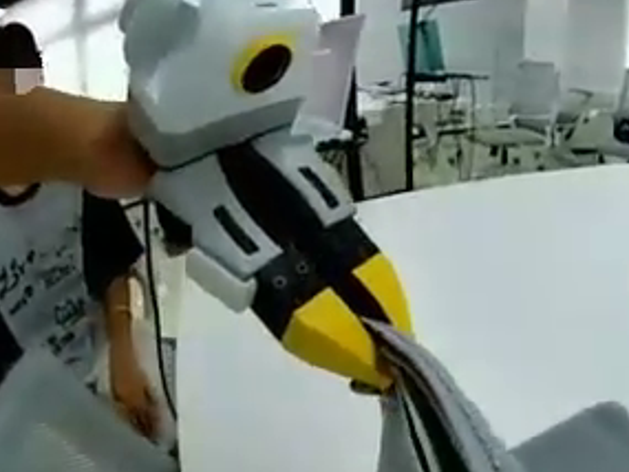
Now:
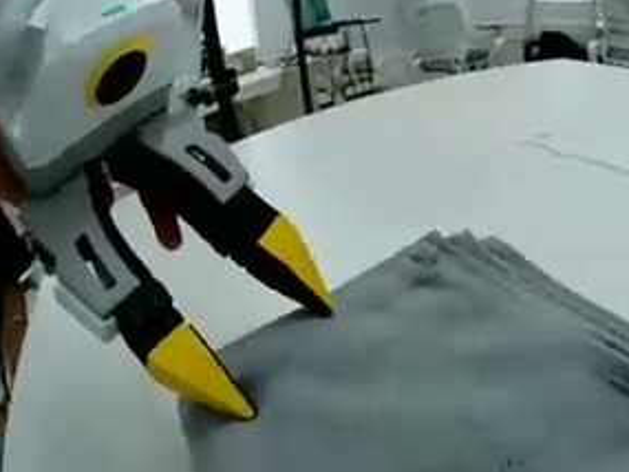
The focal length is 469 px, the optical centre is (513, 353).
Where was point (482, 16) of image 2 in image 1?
[576, 79]
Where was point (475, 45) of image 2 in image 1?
[566, 107]
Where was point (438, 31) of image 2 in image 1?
[534, 90]
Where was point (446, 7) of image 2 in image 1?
[544, 66]
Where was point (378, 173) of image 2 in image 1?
[525, 287]
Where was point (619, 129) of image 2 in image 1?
out of view
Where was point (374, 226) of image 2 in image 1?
[534, 347]
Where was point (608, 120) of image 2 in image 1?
out of view
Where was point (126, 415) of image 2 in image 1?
out of view
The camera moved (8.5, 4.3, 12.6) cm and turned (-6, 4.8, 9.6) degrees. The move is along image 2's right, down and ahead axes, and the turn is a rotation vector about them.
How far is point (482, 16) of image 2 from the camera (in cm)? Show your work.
In image 1: (576, 79)
Lens distortion: too large to triangulate
Depth ≈ 356.7 cm
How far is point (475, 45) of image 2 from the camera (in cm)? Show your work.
In image 1: (566, 107)
Lens distortion: too large to triangulate
Depth ≈ 318.7 cm
